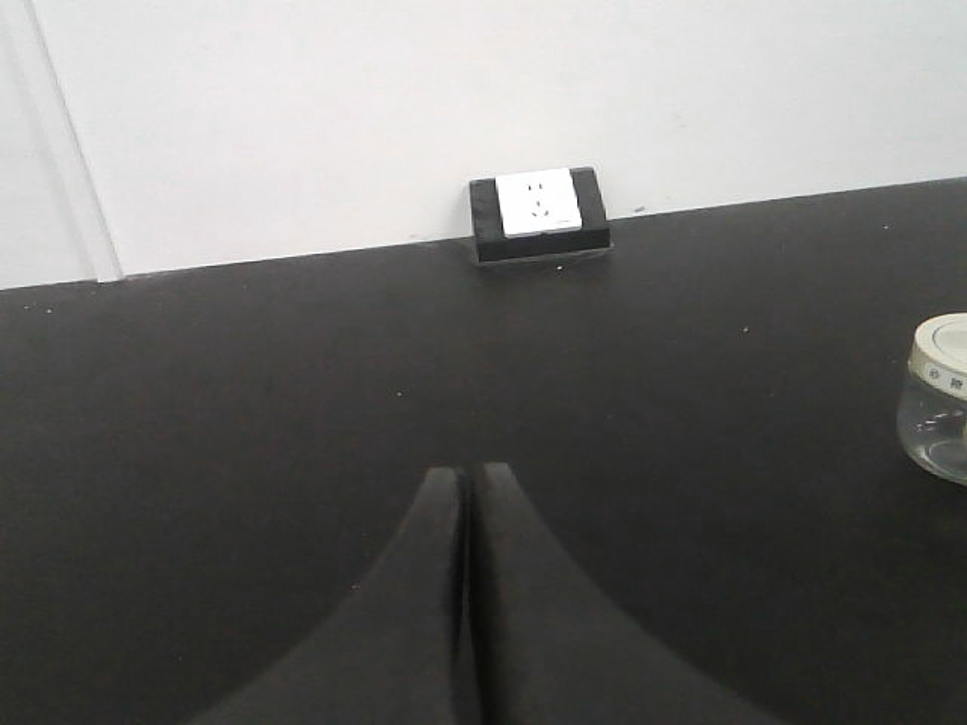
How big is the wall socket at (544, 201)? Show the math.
Actual size ≈ 8.6 cm
Opposite edges: (500, 207), (576, 197)
Size in pixels = √((576 - 500)² + (207 - 197)²) = 77 px
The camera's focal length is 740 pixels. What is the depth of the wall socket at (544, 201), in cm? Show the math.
Distance from the camera = focal length · actual size / size in pixels = 740 · 8.6 / 77 = 82.6 cm
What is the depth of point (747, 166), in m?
0.885
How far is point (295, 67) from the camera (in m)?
0.800
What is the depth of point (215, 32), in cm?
78.1
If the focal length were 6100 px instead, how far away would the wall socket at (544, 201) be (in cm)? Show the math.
Distance from the camera = focal length · actual size / size in pixels = 6100 · 8.6 / 77 = 681.3 cm
